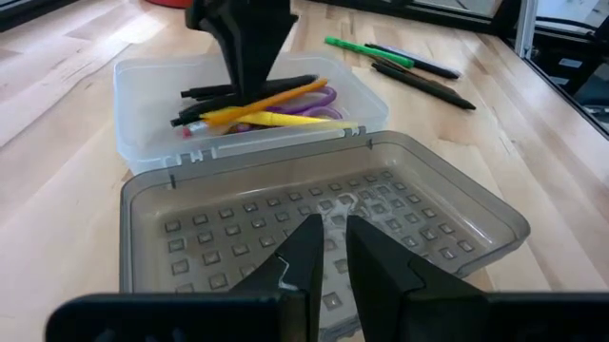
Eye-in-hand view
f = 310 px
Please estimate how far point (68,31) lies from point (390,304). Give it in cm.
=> 49.2
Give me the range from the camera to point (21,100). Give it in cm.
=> 26.8
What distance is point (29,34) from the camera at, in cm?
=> 36.0
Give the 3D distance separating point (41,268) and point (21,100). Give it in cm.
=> 18.7
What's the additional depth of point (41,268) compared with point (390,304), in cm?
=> 10.2
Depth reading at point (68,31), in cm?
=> 38.0
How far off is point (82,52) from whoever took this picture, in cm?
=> 34.6
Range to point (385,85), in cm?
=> 38.9
